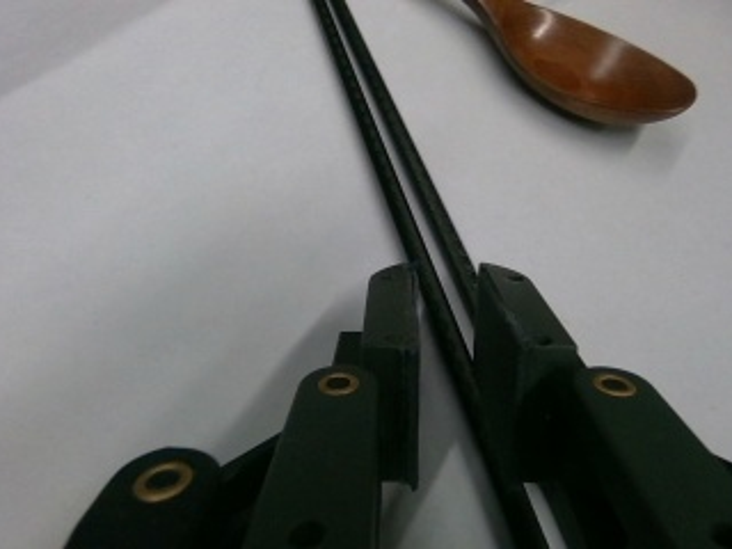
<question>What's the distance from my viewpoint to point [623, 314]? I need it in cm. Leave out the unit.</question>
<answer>12</answer>
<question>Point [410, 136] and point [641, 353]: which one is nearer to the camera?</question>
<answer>point [641, 353]</answer>
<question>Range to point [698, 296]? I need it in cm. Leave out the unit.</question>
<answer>13</answer>
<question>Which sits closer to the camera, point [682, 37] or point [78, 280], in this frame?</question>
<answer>point [78, 280]</answer>
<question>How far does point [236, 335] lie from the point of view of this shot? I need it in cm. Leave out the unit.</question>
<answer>12</answer>
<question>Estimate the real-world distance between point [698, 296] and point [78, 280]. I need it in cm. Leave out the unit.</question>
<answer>16</answer>
